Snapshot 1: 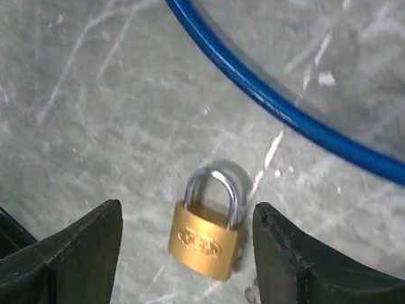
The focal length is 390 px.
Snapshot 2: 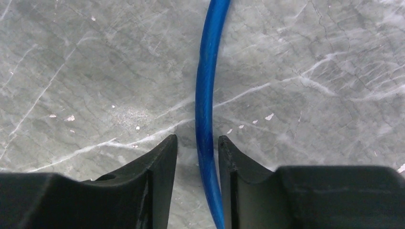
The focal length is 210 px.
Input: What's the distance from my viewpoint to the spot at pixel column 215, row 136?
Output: I'd estimate 6.0in.
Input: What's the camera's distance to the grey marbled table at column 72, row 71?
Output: Its depth is about 5.6in.
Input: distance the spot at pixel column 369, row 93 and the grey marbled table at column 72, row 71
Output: Approximately 8.3in.
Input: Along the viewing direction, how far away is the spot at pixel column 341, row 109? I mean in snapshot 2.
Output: The depth is 5.9in.
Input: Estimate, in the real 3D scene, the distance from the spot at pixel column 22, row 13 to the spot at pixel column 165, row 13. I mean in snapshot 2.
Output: About 3.7in, straight-line.
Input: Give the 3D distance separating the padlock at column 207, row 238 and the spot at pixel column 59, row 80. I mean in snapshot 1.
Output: Around 6.9in.
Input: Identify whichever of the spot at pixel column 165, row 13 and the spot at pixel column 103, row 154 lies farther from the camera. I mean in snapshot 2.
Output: The spot at pixel column 103, row 154.
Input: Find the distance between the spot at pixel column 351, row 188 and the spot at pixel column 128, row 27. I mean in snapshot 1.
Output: Roughly 6.9in.
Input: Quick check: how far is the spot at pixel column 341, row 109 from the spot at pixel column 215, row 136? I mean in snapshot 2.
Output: They're about 3.7in apart.
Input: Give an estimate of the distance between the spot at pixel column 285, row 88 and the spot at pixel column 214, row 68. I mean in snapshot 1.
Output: Close to 1.8in.
